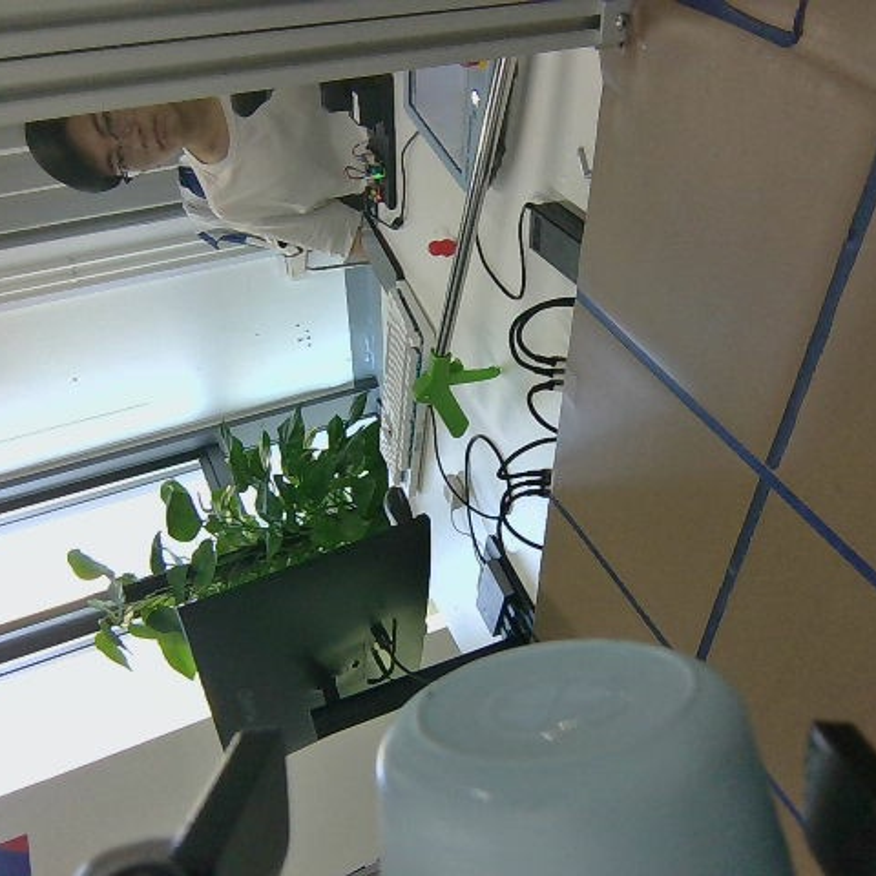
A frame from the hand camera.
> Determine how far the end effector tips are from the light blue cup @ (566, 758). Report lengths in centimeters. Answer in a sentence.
The straight-line distance between the gripper tips and the light blue cup @ (566, 758) is 4.7cm.
